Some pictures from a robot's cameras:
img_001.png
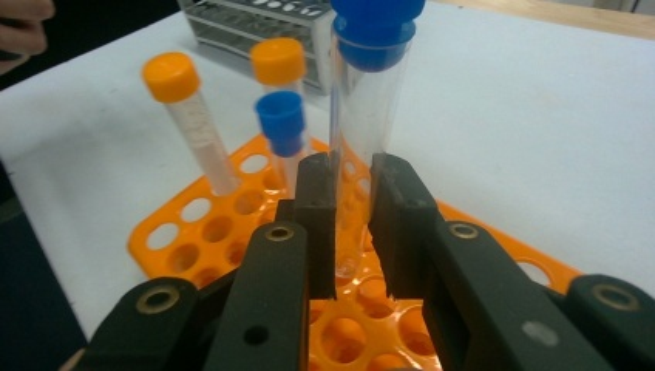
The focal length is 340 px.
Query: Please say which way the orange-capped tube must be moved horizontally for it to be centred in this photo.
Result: Right
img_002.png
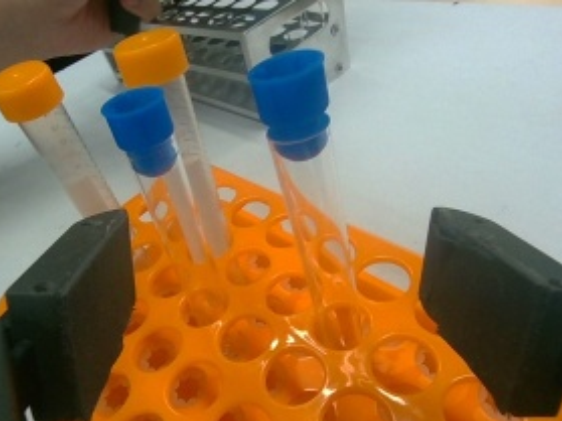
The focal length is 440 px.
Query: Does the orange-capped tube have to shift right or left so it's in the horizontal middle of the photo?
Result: Right
